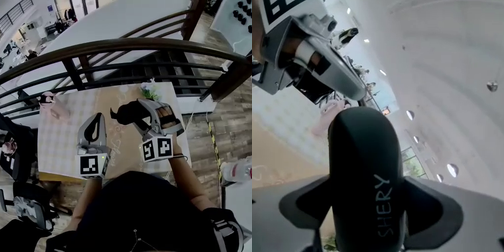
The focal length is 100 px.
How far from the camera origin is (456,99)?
10.365 ft

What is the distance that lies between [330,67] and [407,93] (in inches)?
237.08

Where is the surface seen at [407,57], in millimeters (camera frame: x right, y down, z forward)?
(1424, -3162, 4099)

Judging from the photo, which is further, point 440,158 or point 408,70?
point 440,158

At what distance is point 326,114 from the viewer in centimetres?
46.7

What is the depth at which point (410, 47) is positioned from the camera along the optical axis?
3667mm

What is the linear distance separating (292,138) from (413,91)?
19.737ft

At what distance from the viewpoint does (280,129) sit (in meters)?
0.32

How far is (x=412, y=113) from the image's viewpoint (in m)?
4.95

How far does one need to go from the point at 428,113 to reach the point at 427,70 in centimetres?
275.0

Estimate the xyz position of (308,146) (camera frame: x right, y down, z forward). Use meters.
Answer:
(-0.353, 0.107, 0.432)

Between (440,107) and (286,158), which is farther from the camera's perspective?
(440,107)

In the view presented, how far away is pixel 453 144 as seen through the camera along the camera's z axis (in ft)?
15.06

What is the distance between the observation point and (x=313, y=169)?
39.3 centimetres

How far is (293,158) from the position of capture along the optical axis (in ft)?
1.07

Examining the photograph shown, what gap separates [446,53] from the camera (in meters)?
2.37

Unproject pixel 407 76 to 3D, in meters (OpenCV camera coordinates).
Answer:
(1.521, -2.548, 4.821)

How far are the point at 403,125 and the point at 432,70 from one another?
14.792 feet

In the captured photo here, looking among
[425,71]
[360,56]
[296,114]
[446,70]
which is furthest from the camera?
[360,56]

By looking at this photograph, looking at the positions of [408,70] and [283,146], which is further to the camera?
[408,70]

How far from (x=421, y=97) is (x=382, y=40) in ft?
12.14

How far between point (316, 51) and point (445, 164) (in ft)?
26.52

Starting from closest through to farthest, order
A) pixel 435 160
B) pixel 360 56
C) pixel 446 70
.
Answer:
pixel 446 70
pixel 360 56
pixel 435 160
